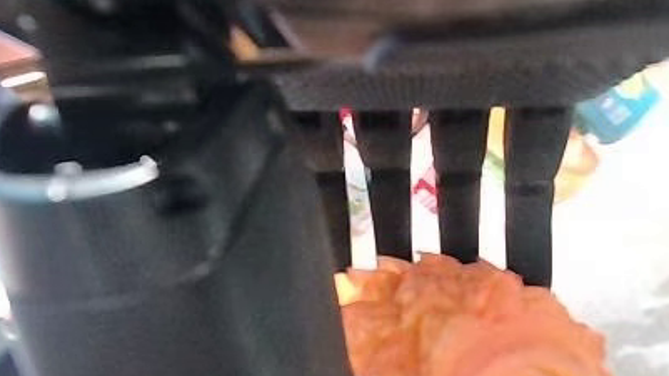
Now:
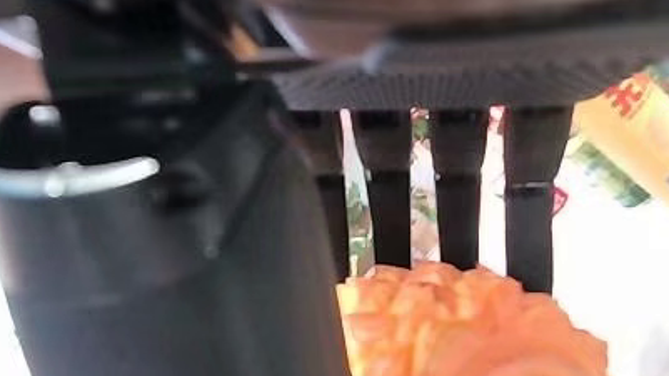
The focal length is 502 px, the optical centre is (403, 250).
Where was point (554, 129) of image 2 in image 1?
on the gripper
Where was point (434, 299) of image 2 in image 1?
moved
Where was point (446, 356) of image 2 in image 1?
moved
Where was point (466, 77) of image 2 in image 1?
on the gripper
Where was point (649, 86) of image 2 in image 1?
hidden
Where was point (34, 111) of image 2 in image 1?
on the gripper
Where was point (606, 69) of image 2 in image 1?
on the gripper
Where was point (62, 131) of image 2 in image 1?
on the gripper
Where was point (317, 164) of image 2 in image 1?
on the gripper
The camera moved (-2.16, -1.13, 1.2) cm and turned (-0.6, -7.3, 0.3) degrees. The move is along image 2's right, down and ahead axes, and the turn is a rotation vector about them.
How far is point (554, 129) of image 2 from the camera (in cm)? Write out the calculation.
In image 1: it moves with the camera, so can't triangulate
Depth by eye ≈ 11.4 cm
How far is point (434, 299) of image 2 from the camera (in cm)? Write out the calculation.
In image 1: it moved, so can't triangulate
Depth by eye ≈ 11.6 cm
